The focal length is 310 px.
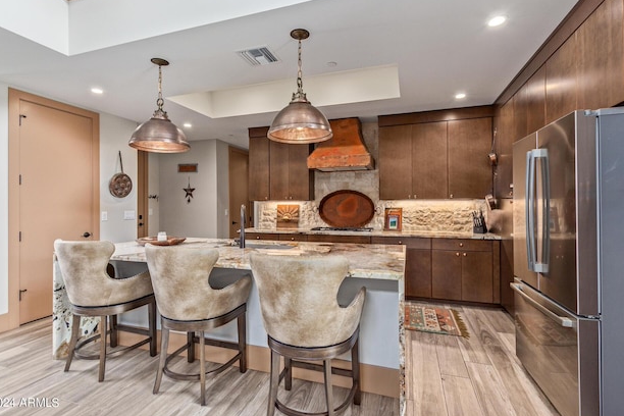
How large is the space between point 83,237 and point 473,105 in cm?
538

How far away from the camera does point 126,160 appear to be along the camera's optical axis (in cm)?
465

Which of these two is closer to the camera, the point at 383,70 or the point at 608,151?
the point at 608,151

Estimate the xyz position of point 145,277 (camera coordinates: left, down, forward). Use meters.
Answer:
(1.31, 0.55, 2.45)

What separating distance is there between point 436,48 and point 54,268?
3668mm

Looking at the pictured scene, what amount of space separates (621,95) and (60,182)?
5.17 metres

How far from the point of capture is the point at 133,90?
11.3 feet

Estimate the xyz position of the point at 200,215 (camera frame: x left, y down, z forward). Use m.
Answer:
(2.17, 0.15, 6.05)

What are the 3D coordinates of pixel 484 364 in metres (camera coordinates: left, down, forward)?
(-1.40, 1.27, 2.52)

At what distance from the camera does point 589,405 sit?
5.35 feet

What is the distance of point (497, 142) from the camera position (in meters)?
3.80

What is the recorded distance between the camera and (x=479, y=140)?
13.2 feet

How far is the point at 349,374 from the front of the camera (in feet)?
6.67

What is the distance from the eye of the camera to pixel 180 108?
4.14m

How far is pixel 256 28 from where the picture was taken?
2.23m

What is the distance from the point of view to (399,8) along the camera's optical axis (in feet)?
6.58

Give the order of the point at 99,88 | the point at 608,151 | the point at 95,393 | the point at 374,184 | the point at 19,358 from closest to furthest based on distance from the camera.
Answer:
the point at 608,151 → the point at 95,393 → the point at 19,358 → the point at 99,88 → the point at 374,184

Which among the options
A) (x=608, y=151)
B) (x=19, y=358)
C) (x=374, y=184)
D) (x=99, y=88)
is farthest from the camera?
(x=374, y=184)

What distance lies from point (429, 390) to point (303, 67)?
2.86m

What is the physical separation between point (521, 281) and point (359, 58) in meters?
2.26

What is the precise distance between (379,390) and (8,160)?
167 inches

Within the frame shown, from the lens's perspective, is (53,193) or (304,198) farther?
(304,198)

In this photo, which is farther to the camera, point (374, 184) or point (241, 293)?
point (374, 184)
